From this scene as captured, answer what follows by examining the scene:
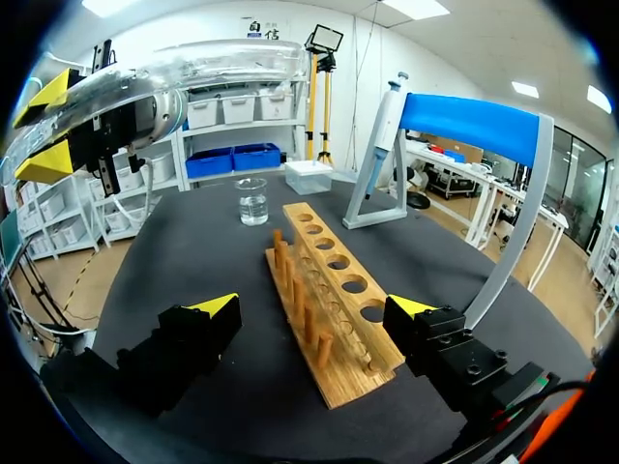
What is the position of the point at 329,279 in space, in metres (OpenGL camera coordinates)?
(0.013, -0.044, -0.162)

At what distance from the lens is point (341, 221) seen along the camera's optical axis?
425mm

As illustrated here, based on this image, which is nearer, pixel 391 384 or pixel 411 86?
pixel 391 384

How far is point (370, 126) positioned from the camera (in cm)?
250.7

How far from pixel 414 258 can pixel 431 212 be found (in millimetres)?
2461

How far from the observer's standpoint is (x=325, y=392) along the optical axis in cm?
13.0

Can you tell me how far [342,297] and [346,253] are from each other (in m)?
0.05

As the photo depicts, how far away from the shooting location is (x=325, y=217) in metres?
0.44

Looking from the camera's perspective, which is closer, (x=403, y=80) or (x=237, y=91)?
(x=403, y=80)

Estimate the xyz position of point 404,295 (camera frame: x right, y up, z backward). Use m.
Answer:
(0.124, -0.095, -0.247)

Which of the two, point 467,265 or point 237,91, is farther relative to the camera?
point 237,91

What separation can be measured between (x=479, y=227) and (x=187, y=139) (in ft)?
9.26

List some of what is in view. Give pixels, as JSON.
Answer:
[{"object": "beaker", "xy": [250, 200]}]

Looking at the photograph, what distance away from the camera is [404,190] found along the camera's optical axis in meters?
0.42

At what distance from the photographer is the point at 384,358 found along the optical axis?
0.10 m

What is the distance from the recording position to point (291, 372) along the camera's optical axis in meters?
0.16

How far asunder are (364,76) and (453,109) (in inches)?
105.33

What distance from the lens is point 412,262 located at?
30.6 centimetres
